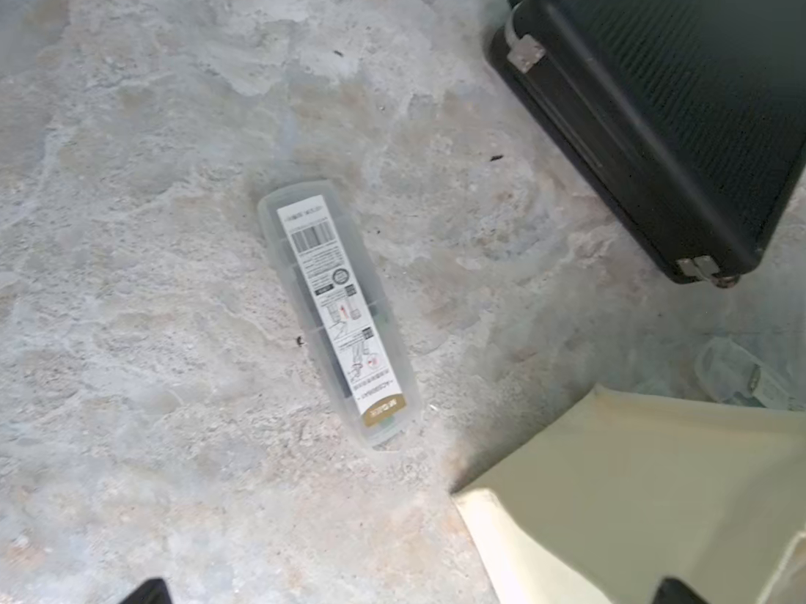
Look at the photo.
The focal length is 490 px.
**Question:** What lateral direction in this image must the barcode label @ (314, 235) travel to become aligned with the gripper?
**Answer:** right

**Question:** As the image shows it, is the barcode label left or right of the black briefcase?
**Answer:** left

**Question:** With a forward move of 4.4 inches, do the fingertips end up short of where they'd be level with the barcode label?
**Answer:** yes

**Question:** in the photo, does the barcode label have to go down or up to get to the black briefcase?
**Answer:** up

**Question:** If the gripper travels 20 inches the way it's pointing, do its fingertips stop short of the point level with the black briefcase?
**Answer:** no

